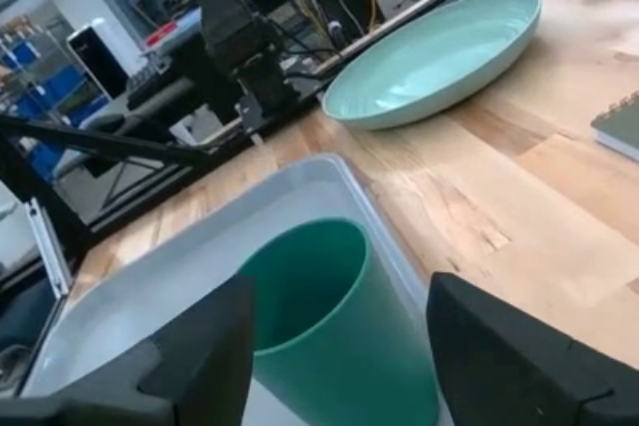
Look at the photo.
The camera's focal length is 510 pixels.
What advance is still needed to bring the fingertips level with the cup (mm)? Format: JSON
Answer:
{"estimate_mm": 77}
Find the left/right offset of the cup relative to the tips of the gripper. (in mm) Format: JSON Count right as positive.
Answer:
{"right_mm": 9}
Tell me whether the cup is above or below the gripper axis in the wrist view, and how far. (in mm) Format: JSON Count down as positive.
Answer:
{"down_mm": 78}
